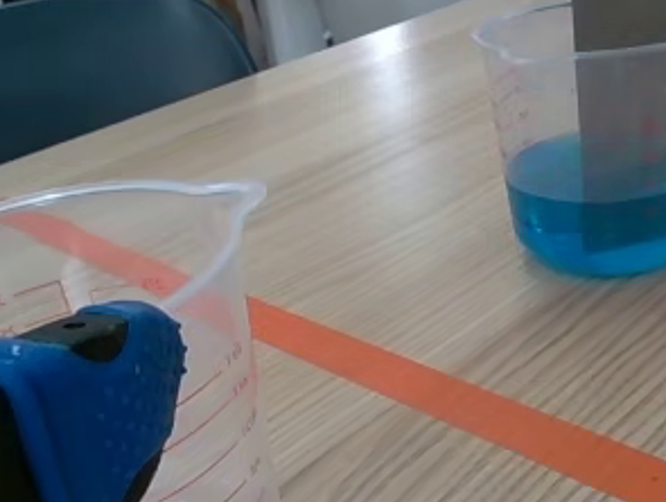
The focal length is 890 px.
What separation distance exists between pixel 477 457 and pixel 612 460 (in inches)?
1.48

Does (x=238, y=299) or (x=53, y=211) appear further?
(x=53, y=211)

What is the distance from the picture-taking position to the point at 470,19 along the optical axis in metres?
0.769

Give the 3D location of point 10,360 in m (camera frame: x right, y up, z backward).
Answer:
(-0.030, -0.011, -0.088)

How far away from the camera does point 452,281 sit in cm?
34.1

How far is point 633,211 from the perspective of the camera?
0.991 feet

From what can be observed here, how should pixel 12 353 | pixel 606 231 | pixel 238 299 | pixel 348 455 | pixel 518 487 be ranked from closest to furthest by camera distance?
1. pixel 12 353
2. pixel 238 299
3. pixel 518 487
4. pixel 348 455
5. pixel 606 231

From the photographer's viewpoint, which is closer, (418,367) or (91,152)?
(418,367)

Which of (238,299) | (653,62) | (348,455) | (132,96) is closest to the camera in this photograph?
(238,299)

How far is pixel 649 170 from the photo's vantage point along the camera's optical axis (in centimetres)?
29.5

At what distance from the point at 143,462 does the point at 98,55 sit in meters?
0.607

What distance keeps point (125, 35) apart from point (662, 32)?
1.532 ft

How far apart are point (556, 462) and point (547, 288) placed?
10.3 centimetres

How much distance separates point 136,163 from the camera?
54.4cm

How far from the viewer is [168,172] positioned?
522 mm

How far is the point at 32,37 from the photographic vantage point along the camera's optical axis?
0.657 meters

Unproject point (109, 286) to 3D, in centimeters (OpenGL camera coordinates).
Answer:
(-5.5, -0.9, -23.2)

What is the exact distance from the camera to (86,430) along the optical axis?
95 millimetres

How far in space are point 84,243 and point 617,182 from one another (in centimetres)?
17.2

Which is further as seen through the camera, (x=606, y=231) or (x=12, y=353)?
(x=606, y=231)

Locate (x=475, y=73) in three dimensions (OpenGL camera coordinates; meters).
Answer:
(0.097, 0.119, -0.610)

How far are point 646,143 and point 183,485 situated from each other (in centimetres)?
19.0

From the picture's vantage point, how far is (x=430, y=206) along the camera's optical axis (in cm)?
41.4
